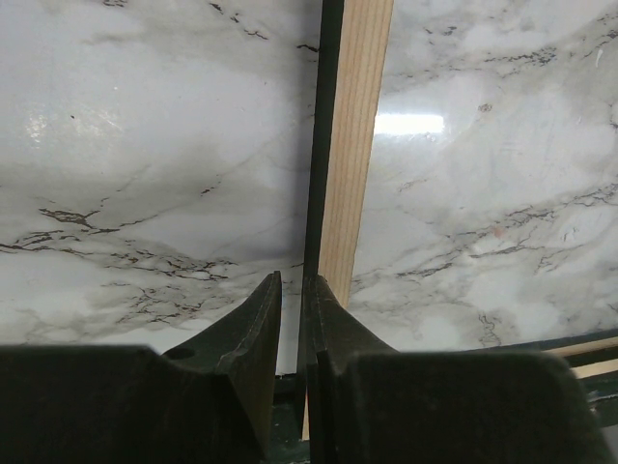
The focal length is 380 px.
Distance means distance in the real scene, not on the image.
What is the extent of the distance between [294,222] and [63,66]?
0.092 meters

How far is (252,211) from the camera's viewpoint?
0.150 m

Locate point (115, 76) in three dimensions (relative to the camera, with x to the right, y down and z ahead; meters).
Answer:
(-0.060, -0.049, 0.114)

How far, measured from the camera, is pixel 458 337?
232mm

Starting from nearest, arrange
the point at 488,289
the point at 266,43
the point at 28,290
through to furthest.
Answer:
1. the point at 266,43
2. the point at 28,290
3. the point at 488,289

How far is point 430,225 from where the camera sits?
0.582ft

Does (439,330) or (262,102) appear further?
(439,330)

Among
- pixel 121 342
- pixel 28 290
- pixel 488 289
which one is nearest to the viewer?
pixel 28 290

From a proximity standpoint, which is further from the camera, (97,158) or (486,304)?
(486,304)

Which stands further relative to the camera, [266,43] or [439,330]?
[439,330]

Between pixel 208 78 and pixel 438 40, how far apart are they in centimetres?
8.1

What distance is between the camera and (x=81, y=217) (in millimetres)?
134

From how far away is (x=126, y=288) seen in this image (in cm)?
15.5

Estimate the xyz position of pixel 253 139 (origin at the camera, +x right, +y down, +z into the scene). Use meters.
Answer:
(-0.021, -0.035, 0.135)

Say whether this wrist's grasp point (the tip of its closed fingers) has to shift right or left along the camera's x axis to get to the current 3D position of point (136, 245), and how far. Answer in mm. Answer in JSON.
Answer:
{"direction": "left", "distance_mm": 61}

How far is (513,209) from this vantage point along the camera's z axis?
185 mm

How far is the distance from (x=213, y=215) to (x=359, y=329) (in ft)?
0.267

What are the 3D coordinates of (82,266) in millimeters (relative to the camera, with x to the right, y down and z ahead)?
(-88, 11, 145)

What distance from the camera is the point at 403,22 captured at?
126mm

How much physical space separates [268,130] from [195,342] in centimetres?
8.1

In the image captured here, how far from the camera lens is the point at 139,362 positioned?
1.30 inches

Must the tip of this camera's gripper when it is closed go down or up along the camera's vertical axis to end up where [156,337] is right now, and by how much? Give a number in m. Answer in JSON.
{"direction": "down", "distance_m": 0.028}

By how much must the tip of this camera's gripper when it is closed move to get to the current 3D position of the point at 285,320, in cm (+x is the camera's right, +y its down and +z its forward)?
(-0.7, 2.3, 3.8)

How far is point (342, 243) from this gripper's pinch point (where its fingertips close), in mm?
26

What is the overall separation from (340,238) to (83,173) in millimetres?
96

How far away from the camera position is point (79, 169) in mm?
125

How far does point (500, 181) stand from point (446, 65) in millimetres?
64
